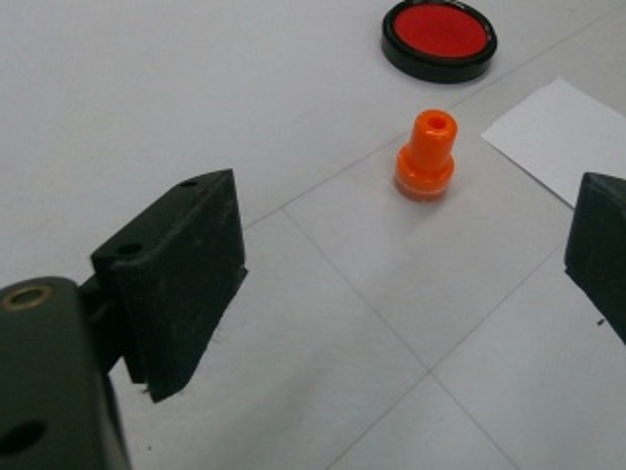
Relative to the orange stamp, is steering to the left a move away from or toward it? Away from
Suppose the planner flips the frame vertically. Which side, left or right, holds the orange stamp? Right
